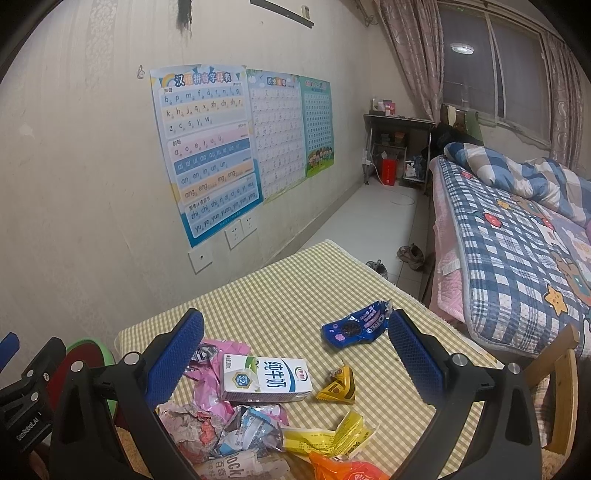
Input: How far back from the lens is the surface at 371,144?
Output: 211.6 cm
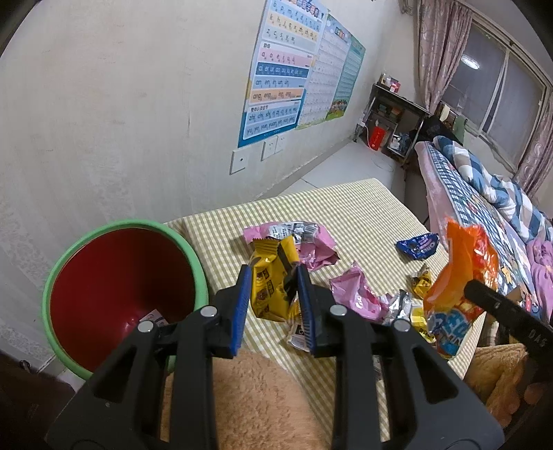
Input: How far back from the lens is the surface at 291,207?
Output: 41.5 cm
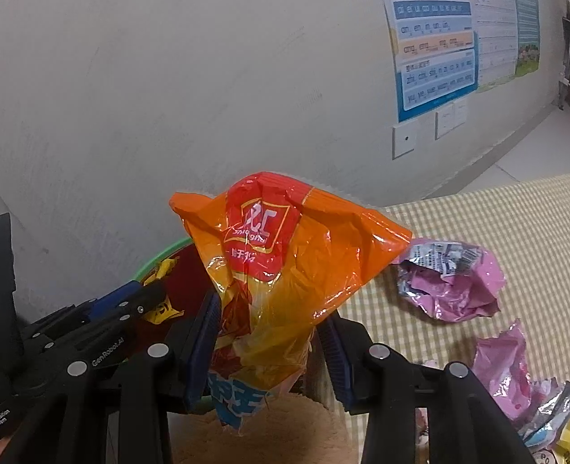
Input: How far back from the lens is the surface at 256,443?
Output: 13.8 cm
